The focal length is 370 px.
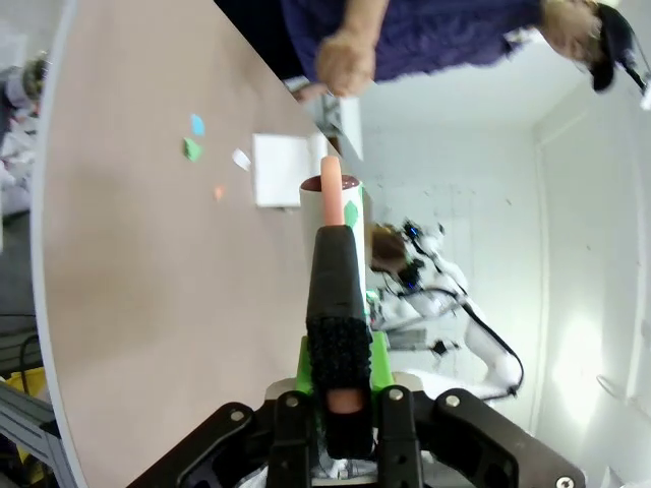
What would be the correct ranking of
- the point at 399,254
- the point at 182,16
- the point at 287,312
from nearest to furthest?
the point at 182,16 → the point at 287,312 → the point at 399,254

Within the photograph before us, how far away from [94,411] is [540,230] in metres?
4.648

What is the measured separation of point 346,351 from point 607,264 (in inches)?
131.04

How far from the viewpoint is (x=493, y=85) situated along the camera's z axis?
312.5 centimetres

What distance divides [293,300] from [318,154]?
10.93 inches

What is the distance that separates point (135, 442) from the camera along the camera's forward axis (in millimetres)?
242

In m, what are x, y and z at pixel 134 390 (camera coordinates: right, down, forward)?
(-0.157, 0.101, 0.251)

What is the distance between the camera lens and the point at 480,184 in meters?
4.139

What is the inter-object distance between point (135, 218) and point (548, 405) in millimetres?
4550

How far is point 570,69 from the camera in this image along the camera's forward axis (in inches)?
97.95

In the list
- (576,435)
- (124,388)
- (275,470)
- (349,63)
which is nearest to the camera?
(275,470)

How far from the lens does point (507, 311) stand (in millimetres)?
4111

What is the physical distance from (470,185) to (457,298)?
327.0 centimetres

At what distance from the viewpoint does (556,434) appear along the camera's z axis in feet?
10.424

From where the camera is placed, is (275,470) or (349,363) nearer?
(275,470)

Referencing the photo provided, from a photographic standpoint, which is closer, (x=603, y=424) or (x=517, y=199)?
(x=603, y=424)

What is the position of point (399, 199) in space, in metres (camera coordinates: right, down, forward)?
(0.813, -0.776, 4.392)

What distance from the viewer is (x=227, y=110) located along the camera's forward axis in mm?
420

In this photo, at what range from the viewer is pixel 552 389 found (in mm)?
3488

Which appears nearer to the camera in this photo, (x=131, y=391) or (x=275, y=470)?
(x=275, y=470)

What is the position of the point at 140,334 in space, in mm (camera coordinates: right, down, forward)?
(-156, 58, 267)

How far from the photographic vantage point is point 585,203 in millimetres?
2875

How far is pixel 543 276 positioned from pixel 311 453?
182.88 inches
